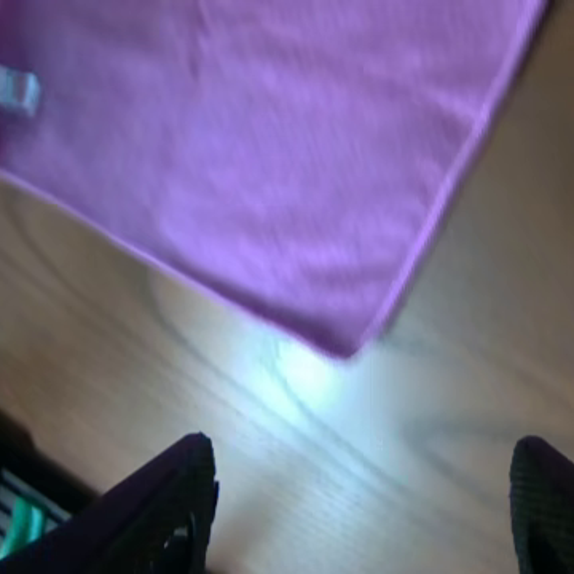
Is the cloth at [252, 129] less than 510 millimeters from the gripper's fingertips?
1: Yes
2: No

1

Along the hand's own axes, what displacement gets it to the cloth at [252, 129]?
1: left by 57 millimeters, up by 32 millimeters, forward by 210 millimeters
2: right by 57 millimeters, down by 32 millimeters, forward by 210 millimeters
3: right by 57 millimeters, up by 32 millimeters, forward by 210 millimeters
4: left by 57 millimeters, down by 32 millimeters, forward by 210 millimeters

1

